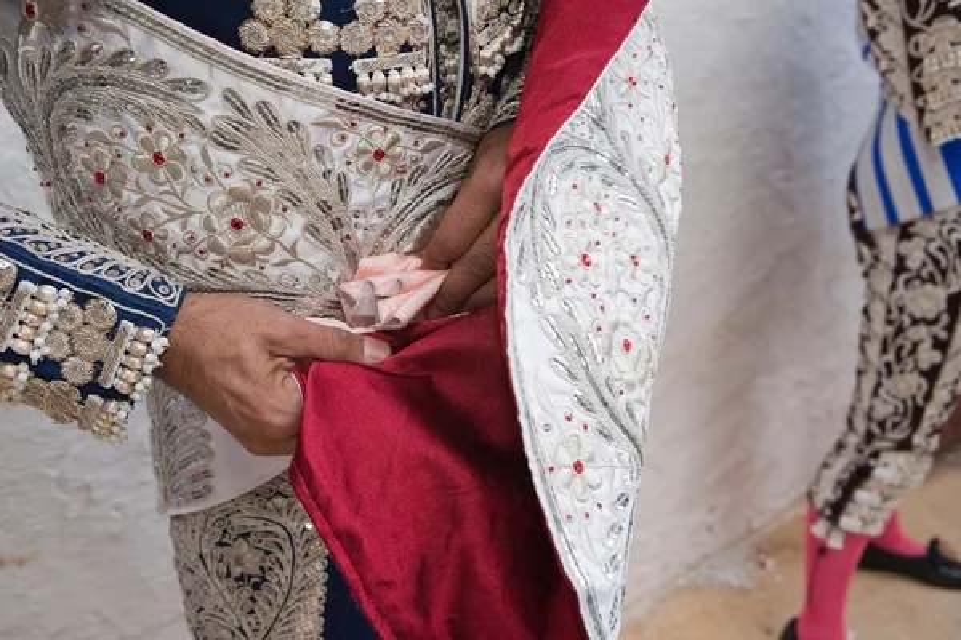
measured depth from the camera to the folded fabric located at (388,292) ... 89.8 cm
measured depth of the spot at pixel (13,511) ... 131.7 cm
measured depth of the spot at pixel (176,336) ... 82.0 cm
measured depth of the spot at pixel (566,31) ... 88.5 cm
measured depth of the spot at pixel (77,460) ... 133.7 cm
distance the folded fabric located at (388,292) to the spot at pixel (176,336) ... 14.3 cm
